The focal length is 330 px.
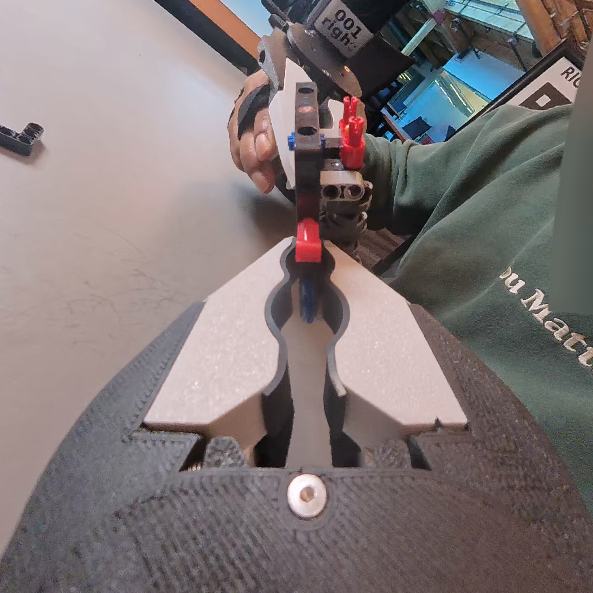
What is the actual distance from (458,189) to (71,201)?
1.171ft

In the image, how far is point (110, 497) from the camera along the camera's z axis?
0.057 m

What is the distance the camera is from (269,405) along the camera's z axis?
0.073 metres

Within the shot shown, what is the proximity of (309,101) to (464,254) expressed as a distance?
245 millimetres

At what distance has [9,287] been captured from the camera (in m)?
0.143

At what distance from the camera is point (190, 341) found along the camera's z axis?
8.5 cm

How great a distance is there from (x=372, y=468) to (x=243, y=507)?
0.023 meters

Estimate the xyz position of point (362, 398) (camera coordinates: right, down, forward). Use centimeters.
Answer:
(1.4, 2.1, 7.0)

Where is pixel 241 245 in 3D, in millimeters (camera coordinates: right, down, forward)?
(-44, -44, 267)

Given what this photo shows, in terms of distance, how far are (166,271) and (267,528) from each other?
17.8cm

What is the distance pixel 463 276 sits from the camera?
291 millimetres

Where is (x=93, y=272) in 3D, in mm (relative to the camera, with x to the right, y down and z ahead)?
(-103, -14, 171)

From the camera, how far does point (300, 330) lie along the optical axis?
0.835 feet

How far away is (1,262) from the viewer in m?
0.146

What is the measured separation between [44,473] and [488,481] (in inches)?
3.01

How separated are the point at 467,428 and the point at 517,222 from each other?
0.286 m

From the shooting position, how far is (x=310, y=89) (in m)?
0.116

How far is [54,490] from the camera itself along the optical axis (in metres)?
0.058
